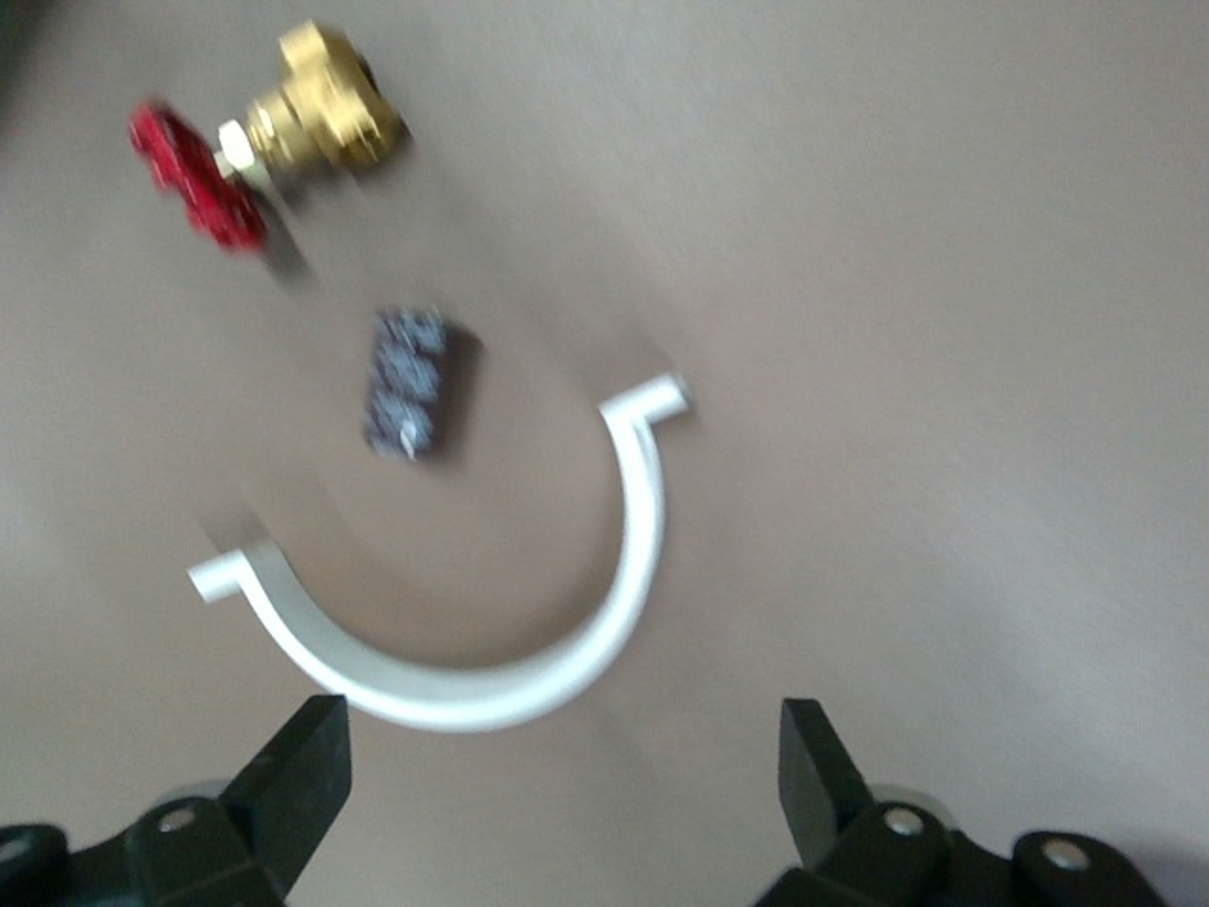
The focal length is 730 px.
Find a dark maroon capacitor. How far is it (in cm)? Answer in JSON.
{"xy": [422, 348], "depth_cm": 24.5}
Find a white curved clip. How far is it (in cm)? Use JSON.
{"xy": [425, 698], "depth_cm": 27.4}
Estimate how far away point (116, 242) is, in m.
0.281
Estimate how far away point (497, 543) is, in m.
0.280
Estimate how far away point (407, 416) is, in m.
0.248
